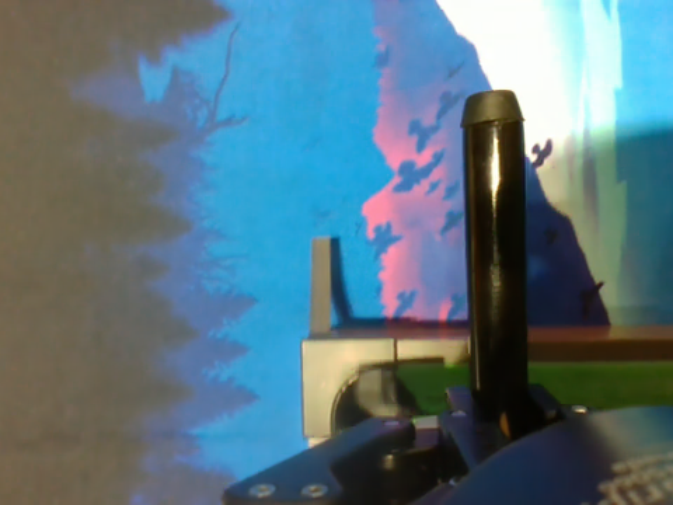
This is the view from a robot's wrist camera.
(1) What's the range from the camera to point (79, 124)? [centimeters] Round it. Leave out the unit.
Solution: 33
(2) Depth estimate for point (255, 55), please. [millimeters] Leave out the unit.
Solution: 333
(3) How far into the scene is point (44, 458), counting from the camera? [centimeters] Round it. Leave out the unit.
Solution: 33
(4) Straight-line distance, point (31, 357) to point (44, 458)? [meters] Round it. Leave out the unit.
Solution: 0.05
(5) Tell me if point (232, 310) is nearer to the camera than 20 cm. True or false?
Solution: false
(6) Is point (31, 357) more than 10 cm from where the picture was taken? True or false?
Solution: true
